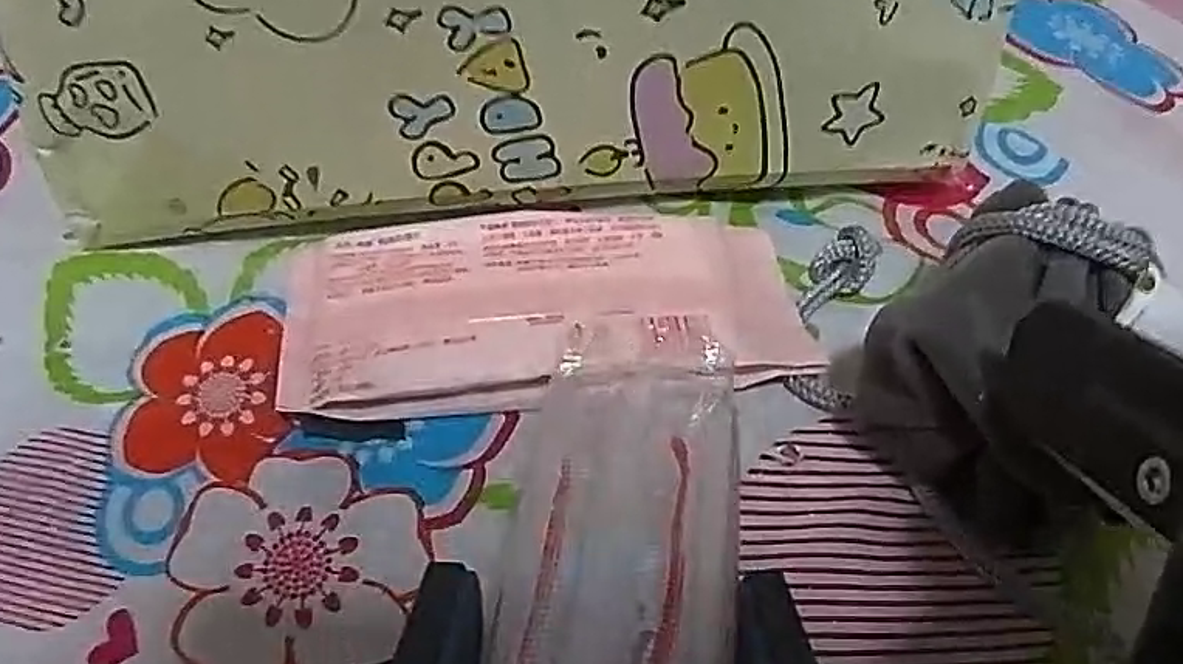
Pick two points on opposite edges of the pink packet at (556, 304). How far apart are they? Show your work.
Actual size ≈ 9.2 cm
Endpoints: (285, 333), (783, 281)
Apparent size = √((783 − 285)² + (333 − 281)²) = 501 px
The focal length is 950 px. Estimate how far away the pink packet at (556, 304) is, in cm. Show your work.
Depth = focal length × actual size ÷ apparent size = 950 × 9.2 ÷ 501 = 17.4 cm
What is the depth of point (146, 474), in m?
0.143
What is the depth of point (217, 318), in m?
0.168
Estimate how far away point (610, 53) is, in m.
0.165
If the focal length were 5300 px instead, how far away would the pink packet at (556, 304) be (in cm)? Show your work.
Depth = focal length × actual size ÷ apparent size = 5300 × 9.2 ÷ 501 = 97.3 cm
